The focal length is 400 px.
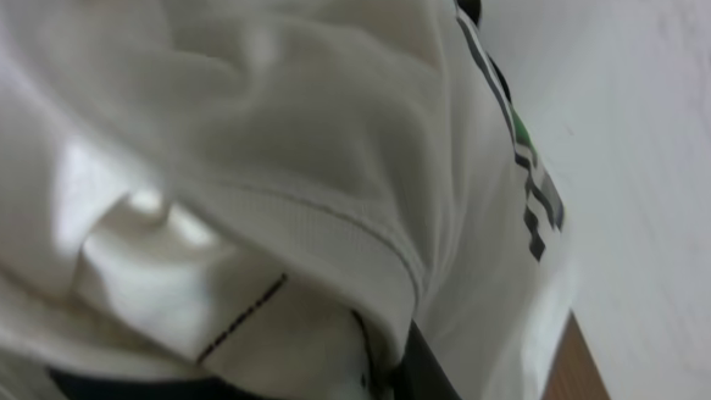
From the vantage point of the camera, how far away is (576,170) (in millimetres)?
287

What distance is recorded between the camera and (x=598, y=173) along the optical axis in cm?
27.4

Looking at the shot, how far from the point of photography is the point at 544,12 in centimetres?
24.8

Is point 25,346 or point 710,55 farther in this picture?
point 710,55

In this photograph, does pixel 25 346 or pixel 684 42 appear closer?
pixel 25 346

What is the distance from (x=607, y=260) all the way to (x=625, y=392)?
0.157 m

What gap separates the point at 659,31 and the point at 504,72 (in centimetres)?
9.9

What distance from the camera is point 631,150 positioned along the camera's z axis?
249mm

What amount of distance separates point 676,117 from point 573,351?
9.51 inches

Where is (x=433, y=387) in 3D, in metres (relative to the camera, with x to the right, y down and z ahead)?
(0.012, 0.029, 0.061)

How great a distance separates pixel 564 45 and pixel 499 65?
5.0cm

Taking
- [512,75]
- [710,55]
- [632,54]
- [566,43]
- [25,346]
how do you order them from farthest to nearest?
1. [512,75]
2. [566,43]
3. [632,54]
4. [710,55]
5. [25,346]

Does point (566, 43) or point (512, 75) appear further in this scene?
point (512, 75)

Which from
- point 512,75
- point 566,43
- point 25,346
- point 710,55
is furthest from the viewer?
point 512,75

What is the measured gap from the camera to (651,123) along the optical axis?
0.761ft

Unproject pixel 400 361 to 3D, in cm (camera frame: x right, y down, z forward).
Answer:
(0.8, 2.9, 7.1)

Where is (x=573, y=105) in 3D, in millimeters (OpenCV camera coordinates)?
(148, -64, 263)

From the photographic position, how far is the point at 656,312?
293mm

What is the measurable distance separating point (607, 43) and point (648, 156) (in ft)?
0.249

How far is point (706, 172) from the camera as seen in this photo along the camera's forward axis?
0.222 m

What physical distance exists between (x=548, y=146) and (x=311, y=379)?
0.935 ft

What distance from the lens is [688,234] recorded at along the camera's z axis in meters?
0.247

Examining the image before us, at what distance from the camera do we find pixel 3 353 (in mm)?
143
